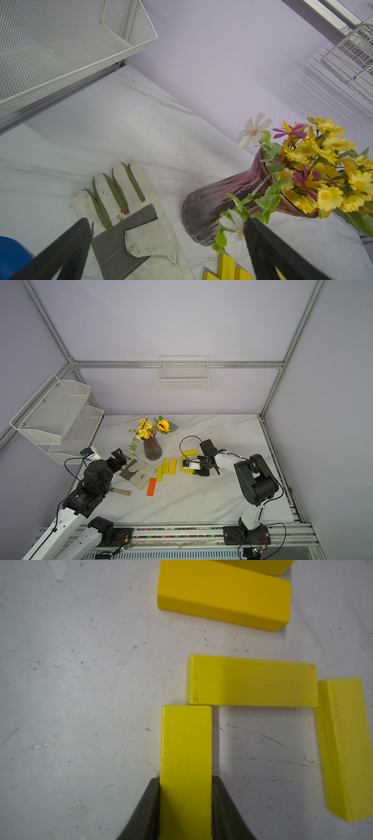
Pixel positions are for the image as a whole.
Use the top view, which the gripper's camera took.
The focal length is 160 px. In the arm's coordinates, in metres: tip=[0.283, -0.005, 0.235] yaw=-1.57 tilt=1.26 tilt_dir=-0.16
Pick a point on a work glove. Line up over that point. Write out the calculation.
Work glove: pixel (139, 232)
Where the gripper would land: (106, 268)
Offset right in the picture ≈ 0.045 m
Offset up in the picture ≈ 0.049 m
Picture right, in the arm's axes = (cos(yaw), sin(yaw)) = (cos(-1.57), sin(-1.57)) = (0.001, -1.000)
Picture up, in the arm's axes = (-sin(yaw), cos(yaw)) = (1.000, 0.001)
Move = offset right * picture right + offset up * picture up = 0.045 * (0.001, -1.000) + 0.049 * (1.000, 0.001) = (0.049, -0.045) m
Goal = tip + move = (0.283, -0.005) + (0.049, -0.045) = (0.332, -0.050) m
Distance to move = sqrt(0.049^2 + (-0.045)^2) = 0.067 m
Already lined up (within 0.02 m)? 0.067 >= 0.02, so no
